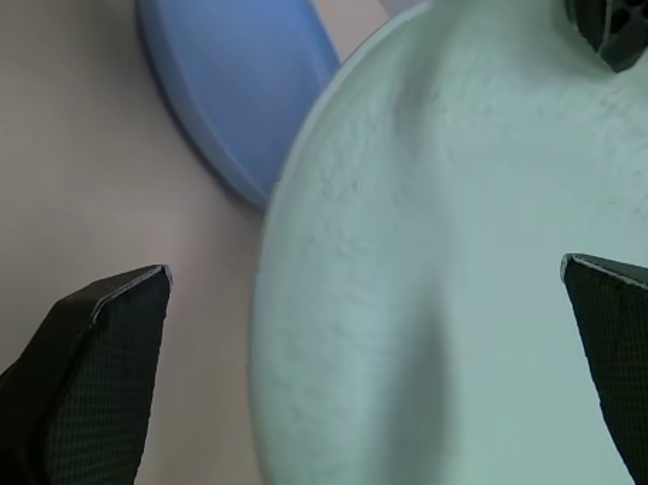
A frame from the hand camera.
(1) From point <98, 152>, how far is point <215, 88>, in inches? A rough figure will do. Digits only.
Solution: 4
(2) Order point <98, 152> and point <345, 450> by distance to the camera: which is closest?
Solution: point <345, 450>
(3) Which one is more in the foreground, point <504, 14> or point <215, 88>?
Solution: point <504, 14>
